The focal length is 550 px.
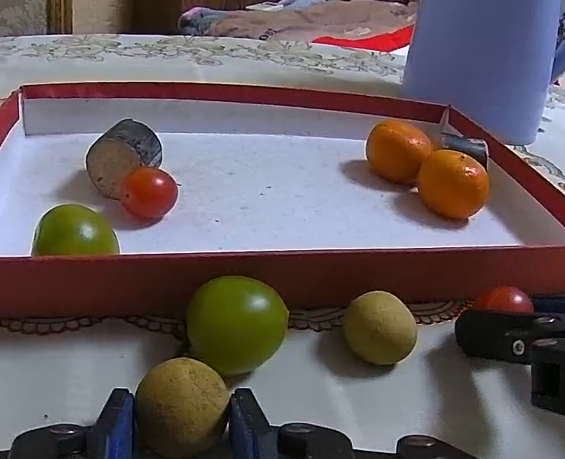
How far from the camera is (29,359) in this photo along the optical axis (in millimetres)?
173

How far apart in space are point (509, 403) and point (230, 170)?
199 millimetres

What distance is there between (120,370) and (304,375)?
0.065 meters

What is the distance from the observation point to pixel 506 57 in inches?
17.89

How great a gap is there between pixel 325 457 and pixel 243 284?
9.7cm

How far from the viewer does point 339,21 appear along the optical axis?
1.398 metres

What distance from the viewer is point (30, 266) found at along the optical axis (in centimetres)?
16.9

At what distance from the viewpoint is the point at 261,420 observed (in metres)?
0.120

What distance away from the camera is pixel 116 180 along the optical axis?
0.262 meters

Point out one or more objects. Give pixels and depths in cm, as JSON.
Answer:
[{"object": "blue kettle", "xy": [491, 15], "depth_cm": 44.4}, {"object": "tan round fruit", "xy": [181, 415], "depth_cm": 13.7}, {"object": "red tray", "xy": [88, 285], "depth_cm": 18.0}, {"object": "green fruit", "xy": [74, 234], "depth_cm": 19.0}, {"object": "small red tomato", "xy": [150, 192], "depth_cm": 25.1}]

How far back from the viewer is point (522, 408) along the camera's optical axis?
0.638ft

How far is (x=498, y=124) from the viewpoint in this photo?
47.8 centimetres

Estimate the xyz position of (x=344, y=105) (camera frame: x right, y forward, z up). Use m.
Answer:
(0.045, 0.385, 0.087)

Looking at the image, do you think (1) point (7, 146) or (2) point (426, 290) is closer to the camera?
(2) point (426, 290)

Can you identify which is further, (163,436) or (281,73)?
(281,73)

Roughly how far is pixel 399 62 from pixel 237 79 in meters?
0.291

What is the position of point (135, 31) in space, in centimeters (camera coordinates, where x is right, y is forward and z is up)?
(-33.5, 123.0, 47.9)
